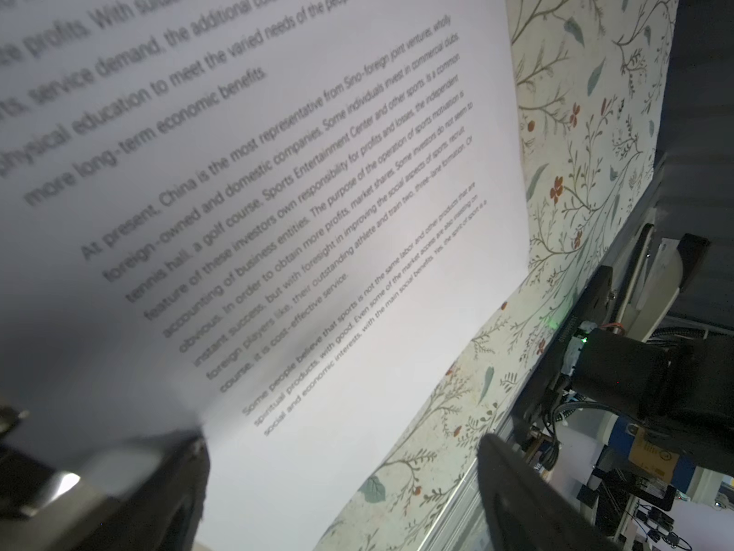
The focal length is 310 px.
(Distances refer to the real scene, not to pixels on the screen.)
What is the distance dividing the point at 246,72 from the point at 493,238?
14.7 centimetres

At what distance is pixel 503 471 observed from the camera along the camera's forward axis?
0.271ft

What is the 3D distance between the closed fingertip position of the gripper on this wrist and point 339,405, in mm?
34

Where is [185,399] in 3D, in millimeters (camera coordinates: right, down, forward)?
(-51, 33, 83)

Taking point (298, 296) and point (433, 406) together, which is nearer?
point (298, 296)

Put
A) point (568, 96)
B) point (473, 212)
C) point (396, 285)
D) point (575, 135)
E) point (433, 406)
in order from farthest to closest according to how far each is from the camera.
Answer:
point (575, 135)
point (568, 96)
point (433, 406)
point (473, 212)
point (396, 285)

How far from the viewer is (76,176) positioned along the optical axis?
0.059m

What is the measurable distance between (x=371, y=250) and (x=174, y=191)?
0.069m

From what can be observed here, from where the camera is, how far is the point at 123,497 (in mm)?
77

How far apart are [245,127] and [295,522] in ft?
0.454

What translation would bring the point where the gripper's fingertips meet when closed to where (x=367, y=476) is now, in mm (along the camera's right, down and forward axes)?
(8, 43, 62)

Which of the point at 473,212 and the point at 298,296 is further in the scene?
the point at 473,212

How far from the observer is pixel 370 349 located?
5.20 inches

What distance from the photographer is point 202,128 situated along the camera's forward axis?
7.2 cm

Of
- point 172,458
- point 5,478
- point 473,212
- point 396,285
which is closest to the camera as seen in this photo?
point 5,478

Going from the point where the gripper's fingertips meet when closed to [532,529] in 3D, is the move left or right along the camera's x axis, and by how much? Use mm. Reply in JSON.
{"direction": "right", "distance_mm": 45}

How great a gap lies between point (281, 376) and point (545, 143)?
0.666 ft

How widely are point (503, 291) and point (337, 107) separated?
0.519ft

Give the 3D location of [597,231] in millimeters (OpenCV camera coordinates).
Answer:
(220, -39, 317)

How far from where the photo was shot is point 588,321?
0.324m

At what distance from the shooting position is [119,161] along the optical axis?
63mm

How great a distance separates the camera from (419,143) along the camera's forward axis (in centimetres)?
12.4

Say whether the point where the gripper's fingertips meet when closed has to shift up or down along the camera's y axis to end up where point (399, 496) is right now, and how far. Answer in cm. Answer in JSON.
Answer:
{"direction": "down", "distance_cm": 6.9}

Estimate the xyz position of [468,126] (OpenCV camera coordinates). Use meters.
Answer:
(0.045, -0.062, 0.143)

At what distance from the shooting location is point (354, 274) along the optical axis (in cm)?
11.6

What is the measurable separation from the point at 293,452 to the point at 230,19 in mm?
128

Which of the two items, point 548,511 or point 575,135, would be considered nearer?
point 548,511
